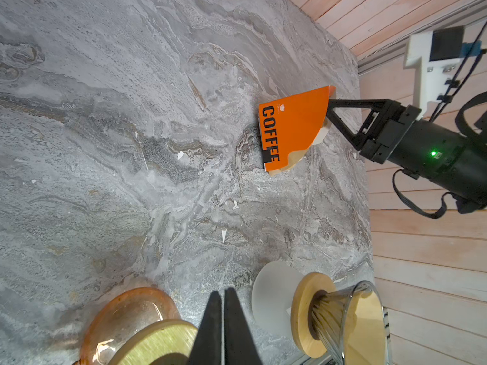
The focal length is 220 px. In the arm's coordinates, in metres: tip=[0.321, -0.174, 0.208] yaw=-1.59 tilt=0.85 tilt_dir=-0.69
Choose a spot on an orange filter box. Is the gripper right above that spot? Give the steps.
Orange filter box: at (291, 129)
Going straight down, the gripper lands at: (122, 248)
Error right in the picture: about 0.236 m
Error up in the picture: about 0.167 m
Picture right, in the arm's axes = (cos(yaw), sin(yaw)) = (cos(-1.59), sin(-1.59)) = (-0.019, -1.000)
Picture up, in the arm's axes = (-sin(yaw), cos(yaw)) = (1.000, -0.019)
Move = error right * picture right + error up * picture up = 0.236 * (-0.019, -1.000) + 0.167 * (1.000, -0.019) = (0.163, -0.239) m
Goal = tip + move = (0.321, -0.174) + (0.163, -0.239) = (0.484, -0.413) m
Distance to move = sqrt(0.163^2 + (-0.239)^2) = 0.289 m
Lined up (within 0.02 m)? 0.289 >= 0.02, so no
